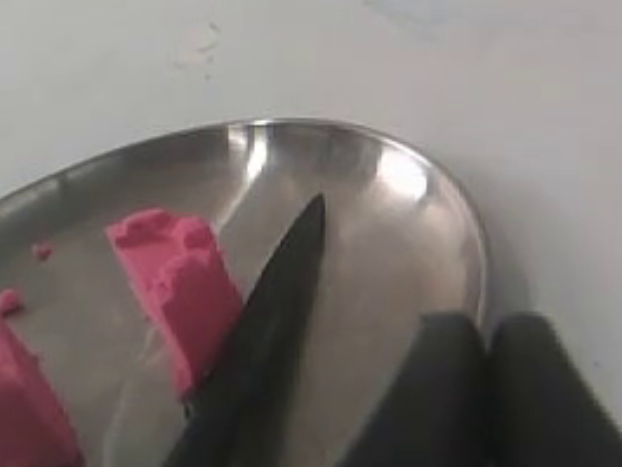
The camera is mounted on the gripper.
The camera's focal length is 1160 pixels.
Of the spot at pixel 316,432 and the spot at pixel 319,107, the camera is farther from the spot at pixel 319,107.
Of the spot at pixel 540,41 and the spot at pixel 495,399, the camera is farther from the spot at pixel 540,41.
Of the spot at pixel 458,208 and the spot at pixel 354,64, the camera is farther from the spot at pixel 354,64.
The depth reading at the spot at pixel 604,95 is 18.6 inches.
